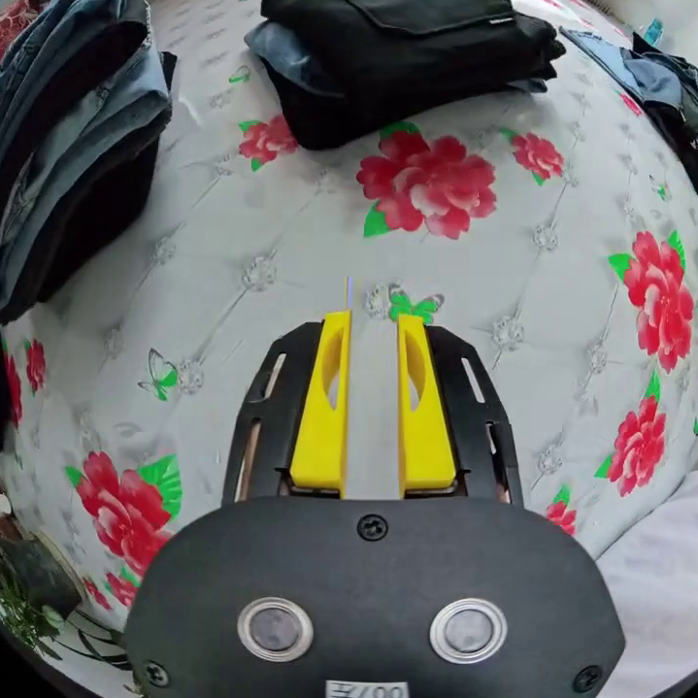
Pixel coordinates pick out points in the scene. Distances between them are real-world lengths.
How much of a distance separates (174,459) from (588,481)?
0.479 metres

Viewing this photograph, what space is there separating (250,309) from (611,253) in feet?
1.454

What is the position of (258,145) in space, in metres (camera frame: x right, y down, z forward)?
(-0.121, -0.247, 0.271)

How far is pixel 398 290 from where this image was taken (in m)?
0.252

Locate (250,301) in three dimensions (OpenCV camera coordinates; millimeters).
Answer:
(-98, -45, 260)

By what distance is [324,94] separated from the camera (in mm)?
215

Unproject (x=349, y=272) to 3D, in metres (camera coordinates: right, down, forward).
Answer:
(-0.001, -0.073, 0.256)

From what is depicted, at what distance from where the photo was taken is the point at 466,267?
249 millimetres

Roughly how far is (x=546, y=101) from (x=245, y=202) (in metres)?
0.509

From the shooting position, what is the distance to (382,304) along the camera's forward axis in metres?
0.253

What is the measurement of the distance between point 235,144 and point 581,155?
0.502m

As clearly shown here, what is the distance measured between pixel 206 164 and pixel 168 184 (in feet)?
0.194

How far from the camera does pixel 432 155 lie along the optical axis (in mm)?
257

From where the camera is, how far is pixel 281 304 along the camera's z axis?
0.258 metres

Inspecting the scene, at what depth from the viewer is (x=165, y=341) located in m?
0.262

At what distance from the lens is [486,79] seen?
0.223 m

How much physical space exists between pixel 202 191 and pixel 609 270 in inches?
20.47

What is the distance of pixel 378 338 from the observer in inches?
9.91
